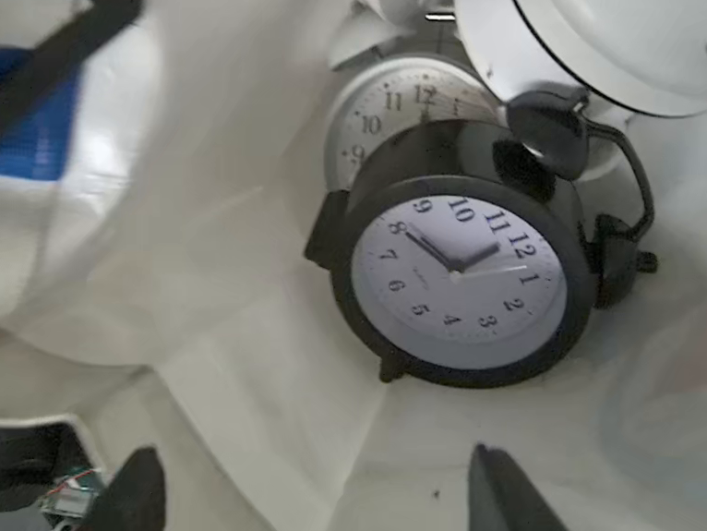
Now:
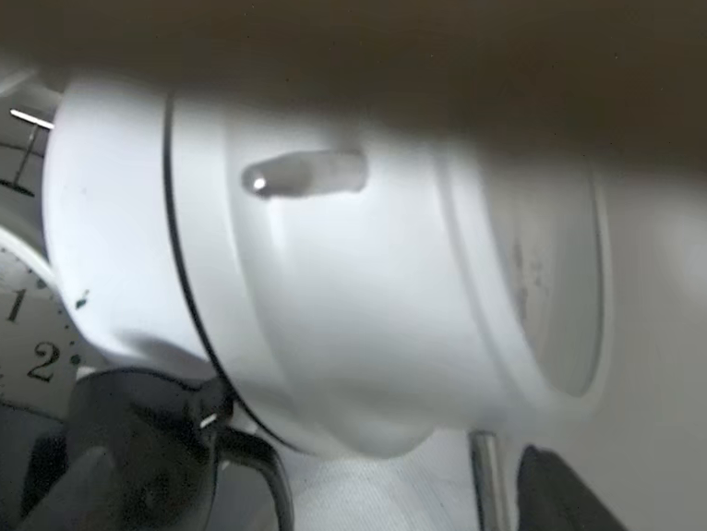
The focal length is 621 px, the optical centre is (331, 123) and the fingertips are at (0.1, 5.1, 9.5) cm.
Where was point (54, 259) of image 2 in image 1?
[472, 59]
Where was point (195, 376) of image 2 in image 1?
[565, 91]
